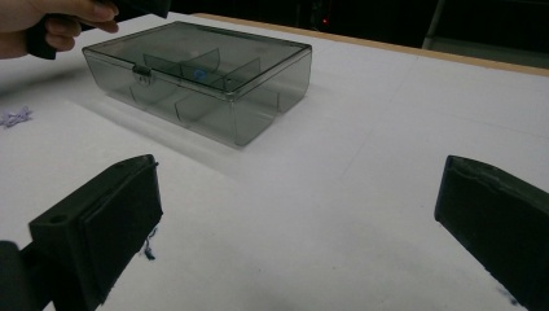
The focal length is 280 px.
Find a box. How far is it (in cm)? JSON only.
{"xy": [188, 87], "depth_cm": 20.7}
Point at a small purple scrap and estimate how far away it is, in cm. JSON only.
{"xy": [14, 119], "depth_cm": 25.5}
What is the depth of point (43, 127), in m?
0.245
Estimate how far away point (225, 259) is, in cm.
14.6
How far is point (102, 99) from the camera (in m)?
0.286
